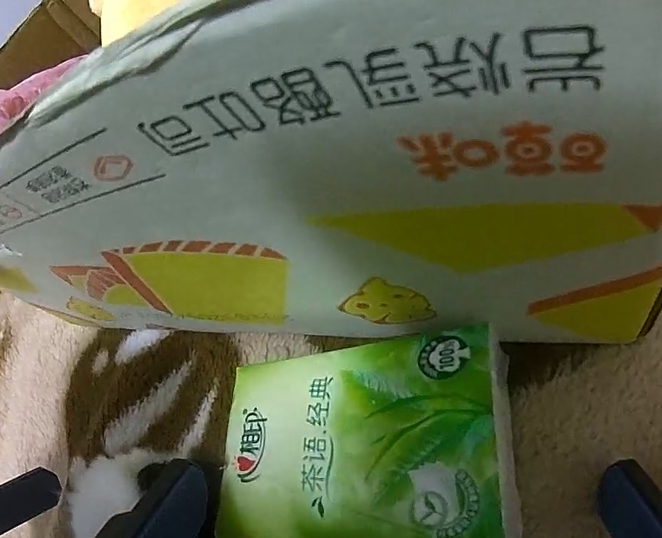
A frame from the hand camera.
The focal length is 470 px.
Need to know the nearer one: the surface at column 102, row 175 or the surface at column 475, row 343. the surface at column 102, row 175
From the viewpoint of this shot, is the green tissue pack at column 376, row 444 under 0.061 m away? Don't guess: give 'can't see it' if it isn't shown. no
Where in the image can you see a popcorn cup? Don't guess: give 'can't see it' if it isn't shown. can't see it
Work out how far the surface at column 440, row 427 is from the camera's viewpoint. around 0.093 m
